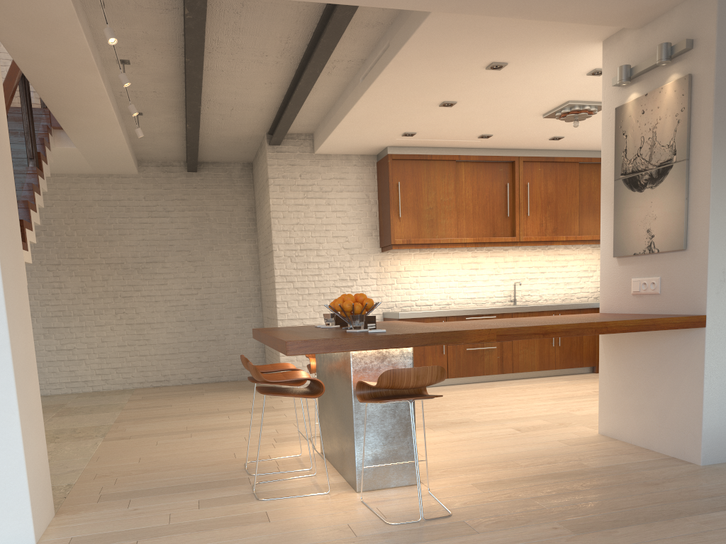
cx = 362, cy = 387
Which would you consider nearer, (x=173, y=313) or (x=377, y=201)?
(x=377, y=201)

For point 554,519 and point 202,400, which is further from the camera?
point 202,400

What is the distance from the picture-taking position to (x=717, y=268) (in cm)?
363

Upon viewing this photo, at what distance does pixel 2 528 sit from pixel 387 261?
564cm

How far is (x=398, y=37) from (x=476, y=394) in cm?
365

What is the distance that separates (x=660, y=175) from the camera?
12.7ft

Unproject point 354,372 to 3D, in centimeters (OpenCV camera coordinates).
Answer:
(-5, -8, 346)

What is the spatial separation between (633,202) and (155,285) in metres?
6.35

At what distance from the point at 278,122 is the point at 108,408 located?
12.0 feet

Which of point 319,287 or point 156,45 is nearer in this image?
point 156,45

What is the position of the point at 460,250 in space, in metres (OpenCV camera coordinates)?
(1.25, -1.76, 7.94)

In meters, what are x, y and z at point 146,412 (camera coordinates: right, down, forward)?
(-2.30, 0.27, 6.58)

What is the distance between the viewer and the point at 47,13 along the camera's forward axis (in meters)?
3.66

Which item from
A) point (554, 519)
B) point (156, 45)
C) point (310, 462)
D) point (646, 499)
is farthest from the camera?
point (156, 45)

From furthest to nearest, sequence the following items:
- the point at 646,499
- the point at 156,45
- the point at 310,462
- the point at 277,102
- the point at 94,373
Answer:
the point at 94,373
the point at 277,102
the point at 156,45
the point at 310,462
the point at 646,499

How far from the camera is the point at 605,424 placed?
4.64 meters

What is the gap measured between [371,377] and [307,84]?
305cm

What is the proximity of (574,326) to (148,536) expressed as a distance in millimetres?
2495

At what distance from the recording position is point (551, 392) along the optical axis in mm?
6724

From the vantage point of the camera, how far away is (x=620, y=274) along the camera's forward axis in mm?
4342

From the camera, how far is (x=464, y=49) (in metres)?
4.37

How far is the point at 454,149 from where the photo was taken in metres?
7.30

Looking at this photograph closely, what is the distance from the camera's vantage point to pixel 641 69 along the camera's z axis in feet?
12.9
